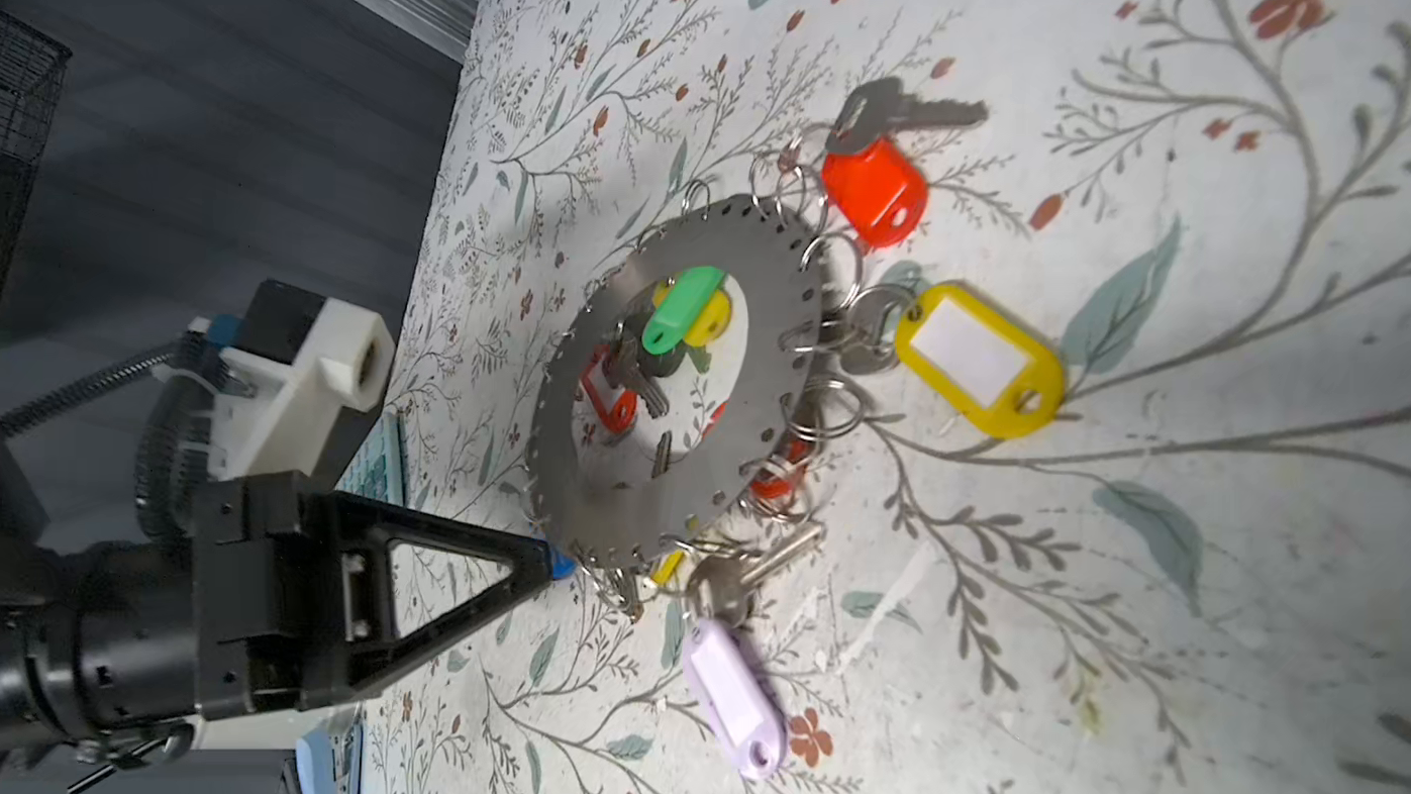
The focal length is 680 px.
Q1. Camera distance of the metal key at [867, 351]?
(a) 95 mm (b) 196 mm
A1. b

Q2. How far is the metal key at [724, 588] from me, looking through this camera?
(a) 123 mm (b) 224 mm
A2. b

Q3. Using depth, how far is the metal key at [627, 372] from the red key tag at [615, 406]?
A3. 14 mm

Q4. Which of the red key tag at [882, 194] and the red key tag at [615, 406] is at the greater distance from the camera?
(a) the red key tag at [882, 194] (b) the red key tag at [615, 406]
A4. b

